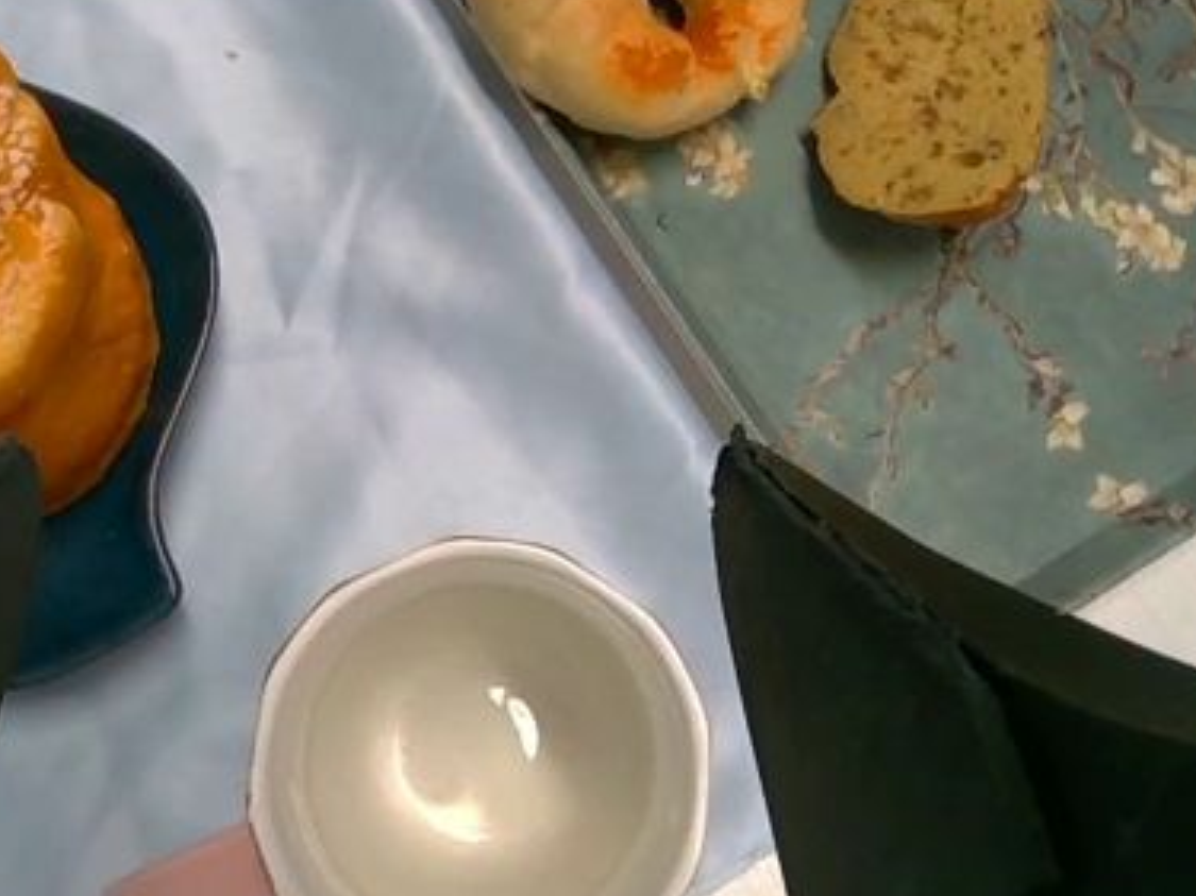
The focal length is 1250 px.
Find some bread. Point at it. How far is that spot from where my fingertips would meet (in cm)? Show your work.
Where the fingertips would meet: at (375, 471), depth ~ 14.9 cm
Bread: at (926, 129), depth ~ 34.0 cm
Ahead = object depth - fingertip depth = 34.0 - 14.9 = 19.1 cm
Right of the fingertips ~ 14.2 cm
Down from the fingertips ~ -7.2 cm
Straight-line distance = sqrt(ahead**2 + right**2 + down**2) = sqrt(19.1**2 + 14.2**2 + (-7.2)**2) = 24.9 cm
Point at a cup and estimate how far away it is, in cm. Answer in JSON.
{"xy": [479, 766], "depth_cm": 31.9}
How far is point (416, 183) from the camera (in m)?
0.372
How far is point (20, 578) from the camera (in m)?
0.140
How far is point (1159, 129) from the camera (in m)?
0.373
